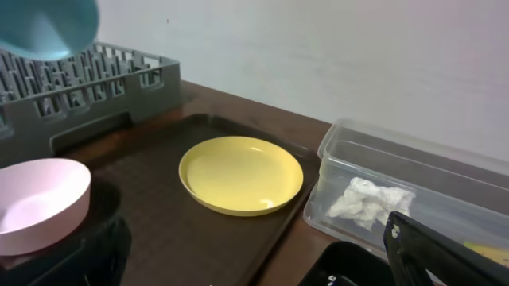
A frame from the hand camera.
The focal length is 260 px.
1. how much to nudge the hand left or right for the yellow plate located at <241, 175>
Tell me briefly.
Just about 0.7 in left.
2. The dark brown tray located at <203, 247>: lateral and vertical shift needed to align the TCP? Tell me briefly.
Jog 2.1 in left and 6.1 in down.
3. Is the small bowl located at <44, 189> to your left, gripper-wise? Answer yes or no.
Yes
4. Project the fingertip-to-yellow plate vector onto the approach axis: how long is it? Tell me briefly.
10.6 in.
5. How far forward, along the gripper's axis, is the dark brown tray from the tips of the jaws? Tell me briefly.
That'd be 5.5 in.
